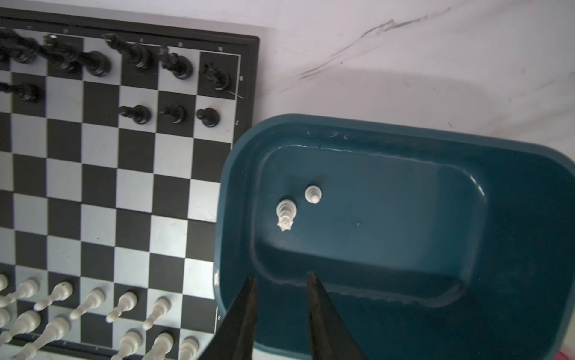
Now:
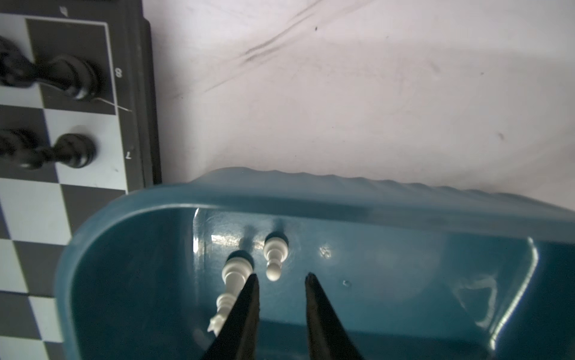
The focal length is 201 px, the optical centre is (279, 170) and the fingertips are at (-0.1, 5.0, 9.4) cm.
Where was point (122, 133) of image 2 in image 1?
[236, 110]
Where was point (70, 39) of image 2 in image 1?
[220, 61]
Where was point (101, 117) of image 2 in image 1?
[227, 100]
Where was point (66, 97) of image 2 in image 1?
[211, 89]
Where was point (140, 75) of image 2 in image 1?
[253, 80]
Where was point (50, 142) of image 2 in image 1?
[194, 113]
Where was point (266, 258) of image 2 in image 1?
[307, 198]
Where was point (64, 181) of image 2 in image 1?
[196, 137]
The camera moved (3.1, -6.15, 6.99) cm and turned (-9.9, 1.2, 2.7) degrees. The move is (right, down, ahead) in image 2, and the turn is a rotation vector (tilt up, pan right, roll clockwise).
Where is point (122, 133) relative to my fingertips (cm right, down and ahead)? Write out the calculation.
Match in image 1: (236, 110)
Lens distortion: small
Without the rotation = (236, 110) rotated by (9.9, -1.2, -2.7) degrees = (225, 72)
Parallax in x = 225 - 122 = 103 px
Pixels from centre = 225 - 279 = -54 px
Depth = (focal length · move right - pixels from centre · move ahead) / parallax = (201 · 3.1 - (-54) · 6.99) / 103 = (623.1 - (-377.46)) / 103 = 1000.56 / 103 = 9.7 cm
Right of the camera = (x - centre x) · depth / focal length = (122 - 279) · 9.7 / 201 = -7.6 cm
Down from the camera = (y - centre y) · depth / focal length = (133 - 170) · 9.7 / 201 = -1.8 cm
From the fingertips = (right, down, depth) - fingertips = (-7.6, -1.8, 9.7) - (-0.1, 5.0, 9.4) = (-7.5, -6.8, 0.3) cm
Would the fingertips close on that exact spot? no
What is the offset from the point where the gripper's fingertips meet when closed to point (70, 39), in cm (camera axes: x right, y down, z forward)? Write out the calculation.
Match in image 1: (220, 61)
Lens distortion: small
Without the rotation = (220, 61) rotated by (9.9, -1.2, -2.7) degrees = (201, 13)
Parallax in x = 201 - 70 = 131 px
Pixels from centre = 201 - 279 = -78 px
Depth = (focal length · move right - pixels from centre · move ahead) / parallax = (201 · 3.1 - (-78) · 6.99) / 131 = (623.1 - (-545.22)) / 131 = 1168.32 / 131 = 8.9 cm
Right of the camera ≈ -9.3 cm
Down from the camera ≈ -5.5 cm
From the fingertips = (right, down, depth) - fingertips = (-9.3, -5.5, 8.9) - (-0.1, 5.0, 9.4) = (-9.2, -10.5, -0.5) cm
Would the fingertips close on that exact spot? no
